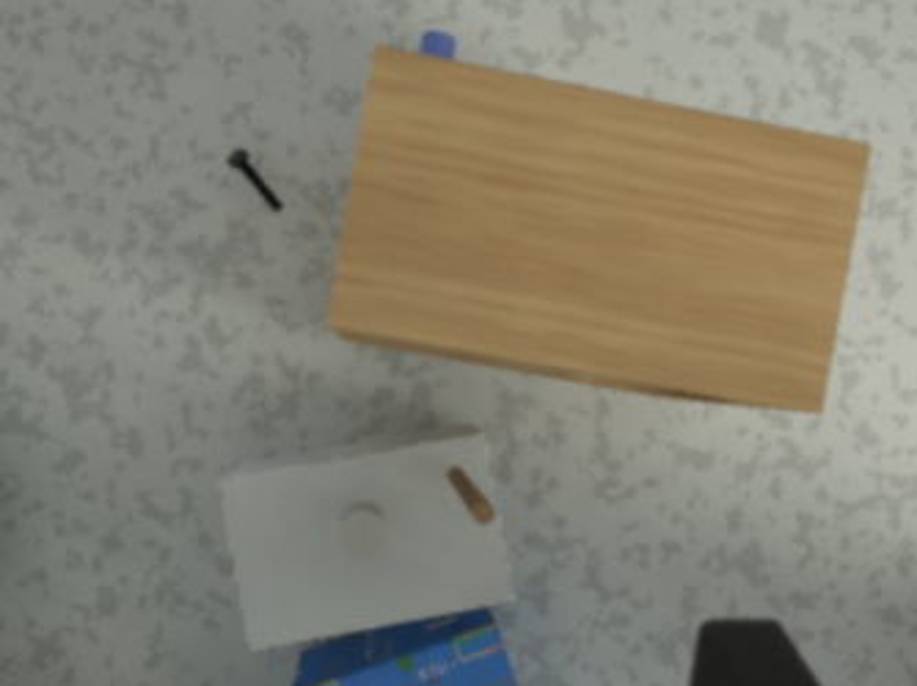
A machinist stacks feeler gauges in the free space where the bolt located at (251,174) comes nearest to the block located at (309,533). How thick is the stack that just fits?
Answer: 0.078m
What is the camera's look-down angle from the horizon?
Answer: 84 degrees
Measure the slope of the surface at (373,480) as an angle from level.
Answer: 0 degrees
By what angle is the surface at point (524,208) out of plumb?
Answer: 90 degrees
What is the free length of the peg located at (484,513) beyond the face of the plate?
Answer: 0.062m
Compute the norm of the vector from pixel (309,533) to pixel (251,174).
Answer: 0.115m
